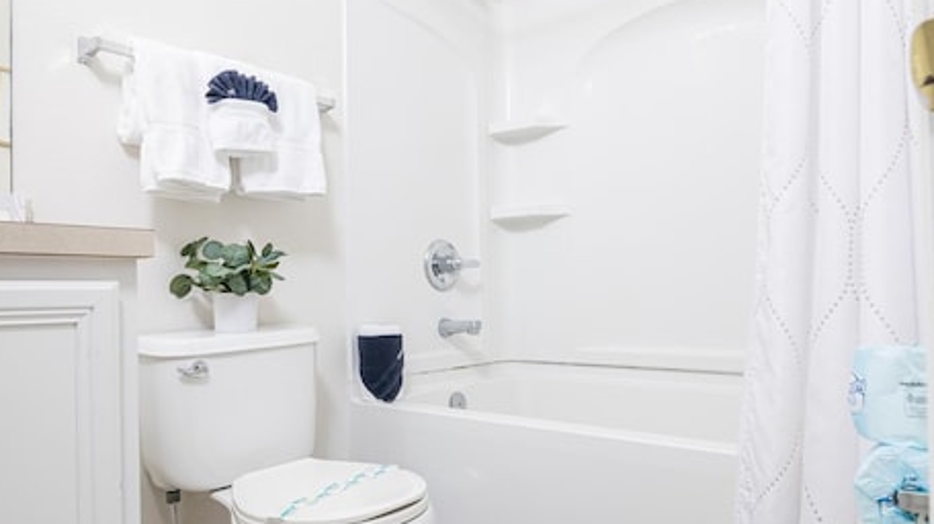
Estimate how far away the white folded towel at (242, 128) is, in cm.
144.2
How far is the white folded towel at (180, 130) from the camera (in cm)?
138.0
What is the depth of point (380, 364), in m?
1.85
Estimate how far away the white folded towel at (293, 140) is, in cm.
160.3
